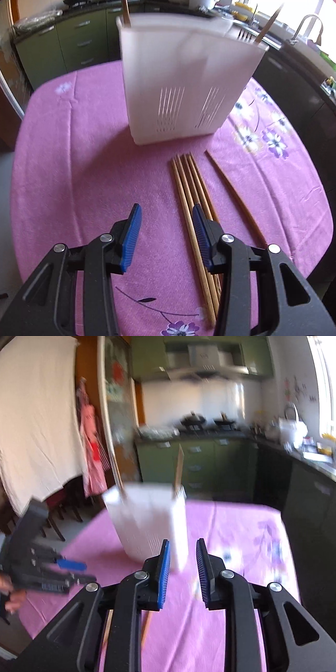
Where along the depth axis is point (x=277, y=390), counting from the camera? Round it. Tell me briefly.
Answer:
The camera sees point (x=277, y=390) at a depth of 47 in.
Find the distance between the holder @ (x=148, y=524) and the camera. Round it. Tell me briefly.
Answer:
The holder @ (x=148, y=524) has a depth from the camera of 10 in.
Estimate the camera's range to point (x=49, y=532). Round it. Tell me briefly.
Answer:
From where the picture was taken, point (x=49, y=532) is about 68 in away.
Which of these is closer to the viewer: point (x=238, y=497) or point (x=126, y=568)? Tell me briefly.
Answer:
Of point (x=238, y=497) and point (x=126, y=568), the one in front from the camera's view is point (x=126, y=568).
